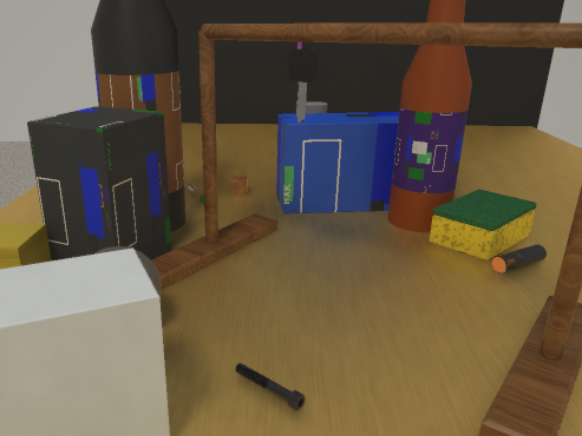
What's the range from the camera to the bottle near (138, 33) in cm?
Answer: 42.3 centimeters.
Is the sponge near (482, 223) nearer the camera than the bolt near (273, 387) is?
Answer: no
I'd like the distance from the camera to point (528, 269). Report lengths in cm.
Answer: Close to 45.0 centimeters.
